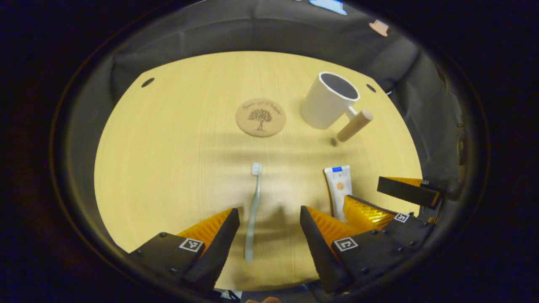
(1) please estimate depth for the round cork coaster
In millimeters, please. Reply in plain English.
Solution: Somewhere near 220 mm.
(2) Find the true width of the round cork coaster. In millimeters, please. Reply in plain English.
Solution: Around 87 mm across.
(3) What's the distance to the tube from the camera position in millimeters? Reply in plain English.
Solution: It's roughly 201 mm from the lens.
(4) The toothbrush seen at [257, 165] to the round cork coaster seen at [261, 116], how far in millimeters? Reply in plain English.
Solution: I get 96 mm.
